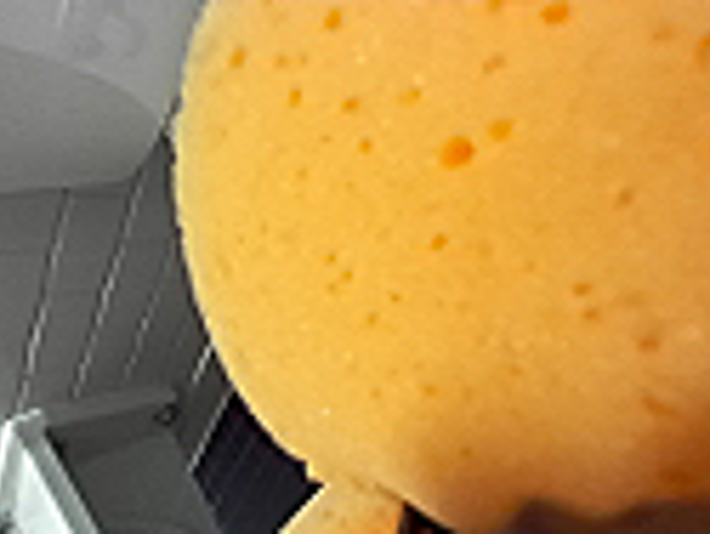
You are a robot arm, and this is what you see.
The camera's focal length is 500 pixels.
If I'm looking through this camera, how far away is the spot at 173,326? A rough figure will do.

About 878 mm.

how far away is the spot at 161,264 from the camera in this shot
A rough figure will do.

About 770 mm.

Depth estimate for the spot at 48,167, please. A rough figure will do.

About 414 mm.

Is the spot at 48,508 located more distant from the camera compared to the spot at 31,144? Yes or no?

Yes.

